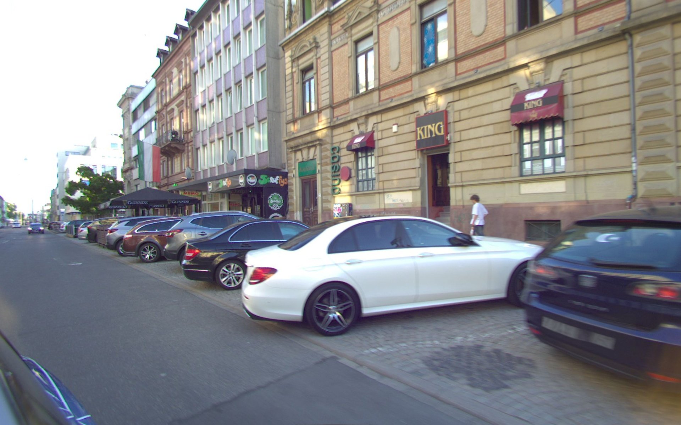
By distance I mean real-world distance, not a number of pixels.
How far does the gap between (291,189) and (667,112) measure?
14.2 meters

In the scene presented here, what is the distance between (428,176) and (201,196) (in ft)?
67.1

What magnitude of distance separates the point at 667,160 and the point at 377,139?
8.52m

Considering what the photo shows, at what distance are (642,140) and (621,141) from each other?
449 mm

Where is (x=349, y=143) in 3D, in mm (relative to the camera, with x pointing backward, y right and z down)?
(-14418, 569, -2667)

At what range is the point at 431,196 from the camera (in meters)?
12.8

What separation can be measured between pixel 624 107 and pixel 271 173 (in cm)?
1404

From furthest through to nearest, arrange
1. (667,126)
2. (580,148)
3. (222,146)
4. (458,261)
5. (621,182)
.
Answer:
1. (222,146)
2. (580,148)
3. (621,182)
4. (667,126)
5. (458,261)

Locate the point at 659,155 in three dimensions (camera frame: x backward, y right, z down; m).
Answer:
(-7.60, 6.96, -1.17)

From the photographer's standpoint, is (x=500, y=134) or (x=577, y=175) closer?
(x=577, y=175)

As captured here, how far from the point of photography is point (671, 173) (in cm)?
746

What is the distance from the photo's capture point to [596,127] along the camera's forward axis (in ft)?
28.2

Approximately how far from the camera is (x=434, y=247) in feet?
15.5

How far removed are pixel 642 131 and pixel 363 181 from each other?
29.3 ft

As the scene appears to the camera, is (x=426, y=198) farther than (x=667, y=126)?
Yes

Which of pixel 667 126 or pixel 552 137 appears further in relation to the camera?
pixel 552 137

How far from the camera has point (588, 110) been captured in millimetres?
8672

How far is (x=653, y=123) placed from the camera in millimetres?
7631

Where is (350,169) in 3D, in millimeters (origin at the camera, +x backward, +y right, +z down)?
(-15026, 656, -1723)

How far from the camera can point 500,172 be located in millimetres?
10305

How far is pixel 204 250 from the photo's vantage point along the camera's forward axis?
709 cm

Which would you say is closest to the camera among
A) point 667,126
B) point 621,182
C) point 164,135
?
point 667,126

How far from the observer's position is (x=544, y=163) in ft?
31.2
